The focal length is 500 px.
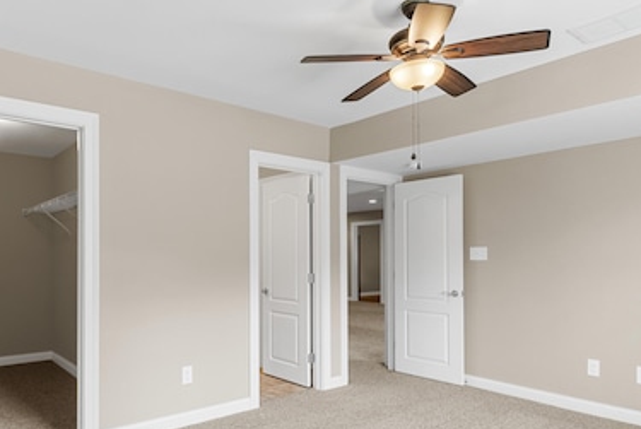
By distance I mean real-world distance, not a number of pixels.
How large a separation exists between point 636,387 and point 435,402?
1.48 metres

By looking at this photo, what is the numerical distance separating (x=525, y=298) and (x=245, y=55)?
312cm

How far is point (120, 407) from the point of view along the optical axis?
3.16m

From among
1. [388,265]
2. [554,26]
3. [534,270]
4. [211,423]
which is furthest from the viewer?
[388,265]

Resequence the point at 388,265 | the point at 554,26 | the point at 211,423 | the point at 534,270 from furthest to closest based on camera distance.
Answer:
the point at 388,265 → the point at 534,270 → the point at 211,423 → the point at 554,26

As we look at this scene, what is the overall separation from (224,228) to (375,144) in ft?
4.81

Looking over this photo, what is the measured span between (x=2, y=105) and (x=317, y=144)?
2521 mm

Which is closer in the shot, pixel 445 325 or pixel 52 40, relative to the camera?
pixel 52 40

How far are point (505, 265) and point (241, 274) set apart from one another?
239 centimetres

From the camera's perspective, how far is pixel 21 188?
558cm

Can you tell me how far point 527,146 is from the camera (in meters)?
4.08

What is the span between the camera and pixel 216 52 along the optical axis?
118 inches

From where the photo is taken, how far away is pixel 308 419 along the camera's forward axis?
3649 millimetres

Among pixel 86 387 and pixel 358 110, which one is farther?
pixel 358 110

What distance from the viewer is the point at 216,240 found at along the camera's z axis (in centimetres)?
378

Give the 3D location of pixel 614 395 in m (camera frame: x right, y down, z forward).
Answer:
(2.26, 1.40, 3.80)

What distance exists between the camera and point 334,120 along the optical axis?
4449 millimetres

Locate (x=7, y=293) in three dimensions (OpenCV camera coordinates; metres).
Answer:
(-3.54, 0.90, 5.41)

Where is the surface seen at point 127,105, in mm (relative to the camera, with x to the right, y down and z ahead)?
(-1311, -731, 3376)

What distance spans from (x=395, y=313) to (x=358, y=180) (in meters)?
1.47

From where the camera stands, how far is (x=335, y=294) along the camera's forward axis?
466 cm

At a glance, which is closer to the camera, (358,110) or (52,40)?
(52,40)

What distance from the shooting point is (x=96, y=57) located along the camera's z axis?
3.04 meters
